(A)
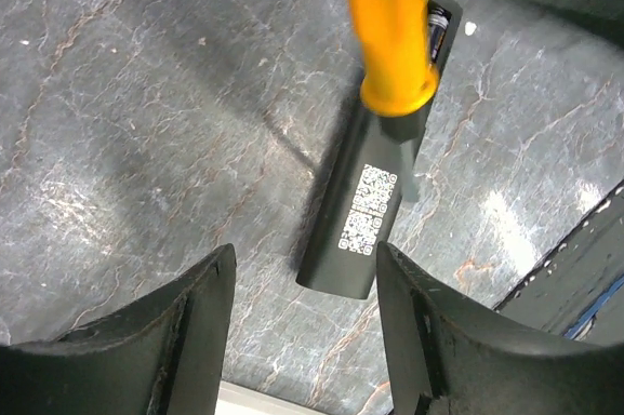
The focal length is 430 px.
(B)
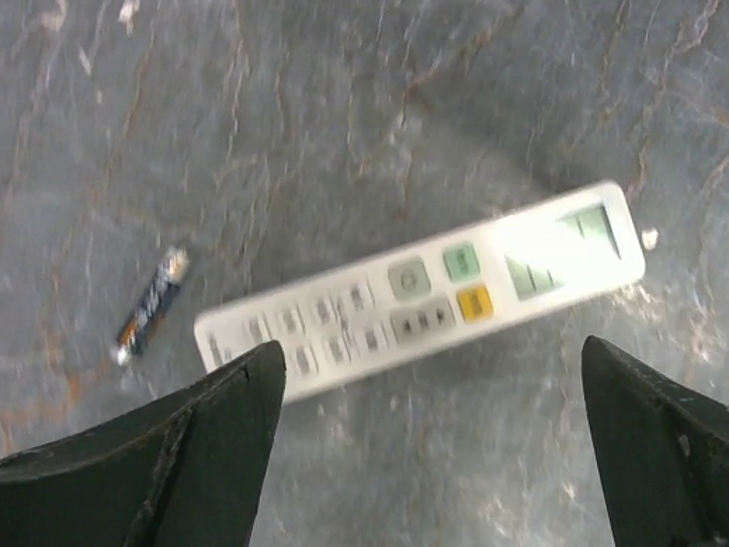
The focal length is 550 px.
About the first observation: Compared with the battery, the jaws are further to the left in the image.
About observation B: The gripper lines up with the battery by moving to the left.
